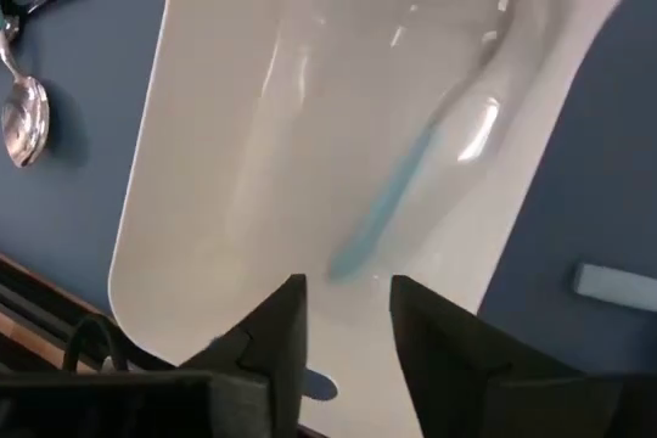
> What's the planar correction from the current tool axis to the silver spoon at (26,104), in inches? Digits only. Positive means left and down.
[7.6, -1.7]
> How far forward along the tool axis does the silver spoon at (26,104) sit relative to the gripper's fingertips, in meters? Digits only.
0.158
